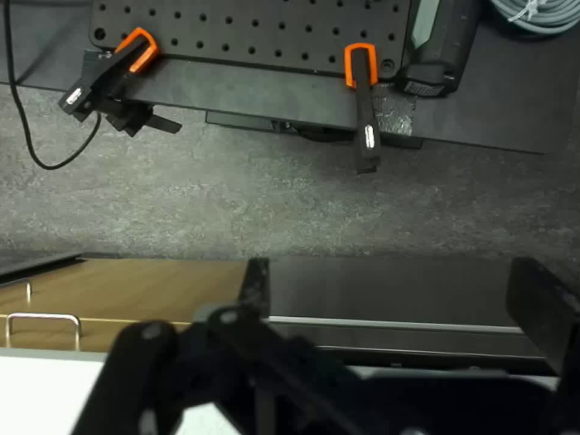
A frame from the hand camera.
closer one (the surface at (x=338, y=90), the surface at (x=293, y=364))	the surface at (x=293, y=364)
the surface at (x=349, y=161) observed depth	1417 millimeters
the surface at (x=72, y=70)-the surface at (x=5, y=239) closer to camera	the surface at (x=72, y=70)
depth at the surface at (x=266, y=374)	92 millimeters
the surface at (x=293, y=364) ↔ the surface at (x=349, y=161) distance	1356 millimeters
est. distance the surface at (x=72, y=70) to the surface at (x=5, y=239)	1394 millimeters
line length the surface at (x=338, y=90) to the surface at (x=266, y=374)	379 millimeters
